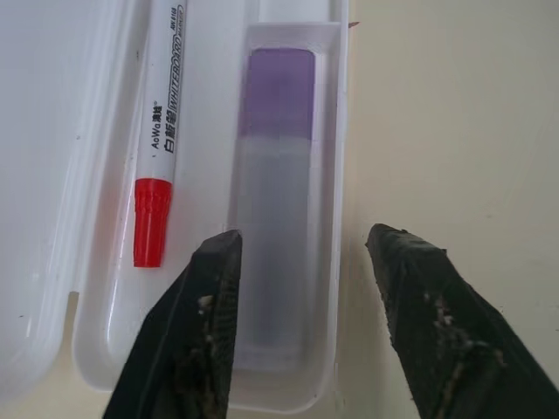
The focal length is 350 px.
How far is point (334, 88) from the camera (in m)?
0.14
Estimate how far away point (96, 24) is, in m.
0.13
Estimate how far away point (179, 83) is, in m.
0.14
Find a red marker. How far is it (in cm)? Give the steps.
Pixel: (162, 96)
Opposite edges: (140, 131), (177, 135)
Size in pixels = sqrt((177 - 140)^2 + (135 - 131)^2) = 37 px
Actual size: about 1.3 cm
Depth = focal length * actual size / size in pixels = 350 * 1.3 / 37 = 12.3 cm
